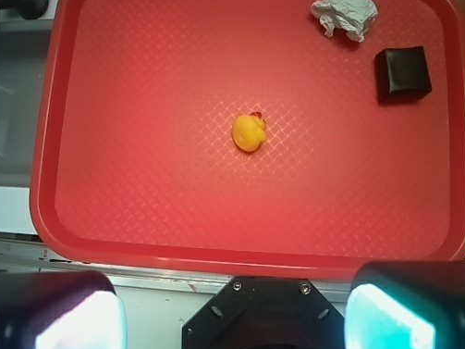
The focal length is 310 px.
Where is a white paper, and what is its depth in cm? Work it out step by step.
Location: (345, 12)
Opposite edges: (317, 0), (368, 27)
Size in the image = √((368 - 317)² + (27 - 0)²) = 58 px
Actual size ≈ 6.2 cm
Depth = focal length · actual size / size in the image = 310 · 6.2 / 58 = 33.1 cm
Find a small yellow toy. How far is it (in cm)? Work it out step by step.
Location: (250, 132)
Opposite edges: (245, 114), (254, 151)
Size in the image = √((254 - 245)² + (151 - 114)²) = 38 px
Actual size ≈ 3.8 cm
Depth = focal length · actual size / size in the image = 310 · 3.8 / 38 = 31.0 cm
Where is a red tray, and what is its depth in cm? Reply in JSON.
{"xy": [82, 204], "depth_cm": 31.9}
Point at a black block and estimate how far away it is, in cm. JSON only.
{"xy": [403, 74], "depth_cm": 30.1}
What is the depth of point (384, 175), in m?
0.32
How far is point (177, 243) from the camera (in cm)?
31.3
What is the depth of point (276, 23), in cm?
33.4
